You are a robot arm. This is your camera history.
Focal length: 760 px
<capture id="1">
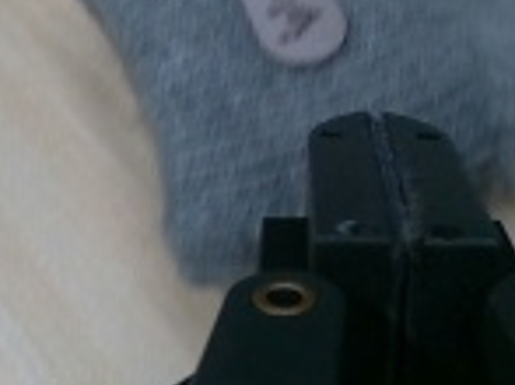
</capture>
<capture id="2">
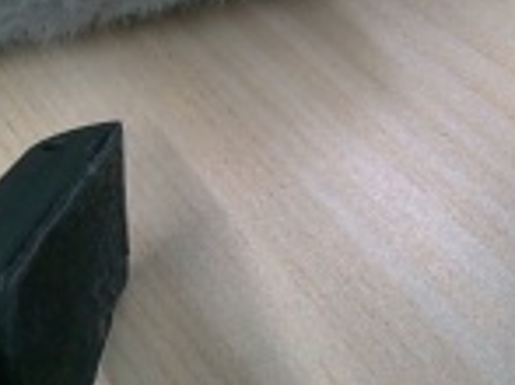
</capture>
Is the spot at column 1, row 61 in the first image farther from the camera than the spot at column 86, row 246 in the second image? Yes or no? yes
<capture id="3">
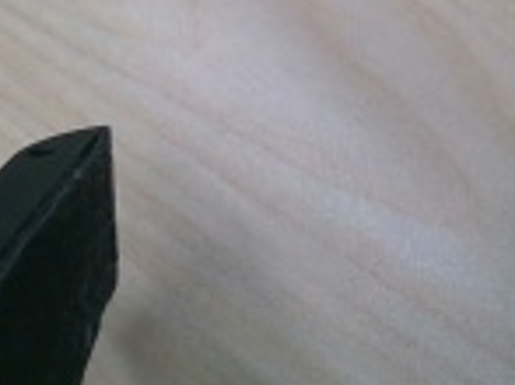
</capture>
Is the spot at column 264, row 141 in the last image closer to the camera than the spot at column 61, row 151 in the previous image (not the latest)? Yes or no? no
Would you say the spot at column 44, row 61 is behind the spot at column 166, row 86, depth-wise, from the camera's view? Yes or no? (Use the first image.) yes
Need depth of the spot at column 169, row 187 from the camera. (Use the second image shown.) 4.5 inches
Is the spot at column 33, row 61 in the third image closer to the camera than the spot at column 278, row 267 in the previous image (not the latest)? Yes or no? no
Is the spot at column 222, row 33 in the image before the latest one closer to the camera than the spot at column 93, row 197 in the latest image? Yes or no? no
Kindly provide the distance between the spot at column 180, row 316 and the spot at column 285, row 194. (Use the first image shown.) 1.5 inches
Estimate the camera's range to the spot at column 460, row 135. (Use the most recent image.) 4.8 inches
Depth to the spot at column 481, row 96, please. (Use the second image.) 4.7 inches
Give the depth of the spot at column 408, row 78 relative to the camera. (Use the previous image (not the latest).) 4.7 inches
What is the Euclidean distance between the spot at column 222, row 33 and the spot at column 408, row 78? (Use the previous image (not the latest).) 1.2 inches
